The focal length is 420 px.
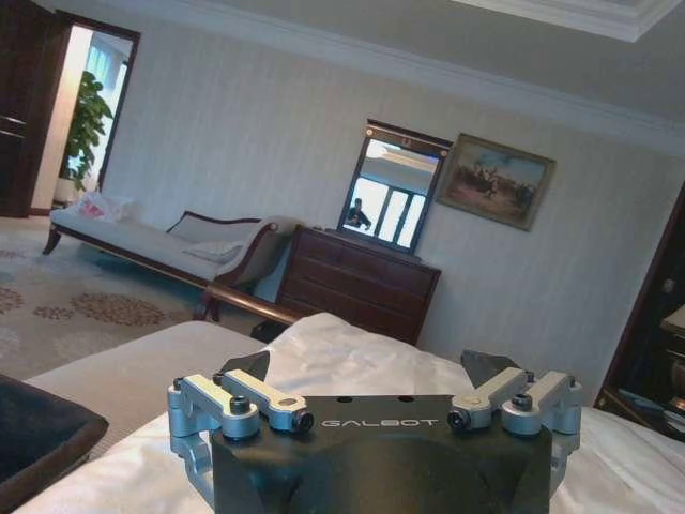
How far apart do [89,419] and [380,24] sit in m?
4.406

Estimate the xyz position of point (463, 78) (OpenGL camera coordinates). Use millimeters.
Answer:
(1324, 2017, -4631)

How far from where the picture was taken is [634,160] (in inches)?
177.30

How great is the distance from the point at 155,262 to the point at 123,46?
293.0cm

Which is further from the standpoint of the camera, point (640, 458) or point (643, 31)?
point (643, 31)

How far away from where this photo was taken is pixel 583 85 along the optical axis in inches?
165.33

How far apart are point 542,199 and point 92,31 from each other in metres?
5.926

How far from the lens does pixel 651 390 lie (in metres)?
4.293

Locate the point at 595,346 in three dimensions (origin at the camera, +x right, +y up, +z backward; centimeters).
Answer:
(282.7, -95.2, -470.2)

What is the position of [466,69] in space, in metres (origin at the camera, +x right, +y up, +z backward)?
(1.337, 2.107, -4.594)

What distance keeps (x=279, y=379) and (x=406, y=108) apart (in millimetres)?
4183

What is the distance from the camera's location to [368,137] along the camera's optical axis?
475.7 cm

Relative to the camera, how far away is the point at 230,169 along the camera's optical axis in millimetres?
4974

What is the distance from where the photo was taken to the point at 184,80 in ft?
16.347

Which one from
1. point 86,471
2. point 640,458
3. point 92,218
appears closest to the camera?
point 86,471

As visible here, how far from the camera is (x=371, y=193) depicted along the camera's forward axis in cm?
479.3

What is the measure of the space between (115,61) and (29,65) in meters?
0.988

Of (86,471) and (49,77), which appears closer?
(86,471)

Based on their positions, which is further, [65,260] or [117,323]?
[65,260]

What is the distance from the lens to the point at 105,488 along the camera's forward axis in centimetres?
57.6

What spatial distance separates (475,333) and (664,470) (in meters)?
3.484

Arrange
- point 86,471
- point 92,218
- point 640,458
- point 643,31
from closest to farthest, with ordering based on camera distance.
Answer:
point 86,471, point 640,458, point 643,31, point 92,218

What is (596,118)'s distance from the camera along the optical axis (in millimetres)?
4511
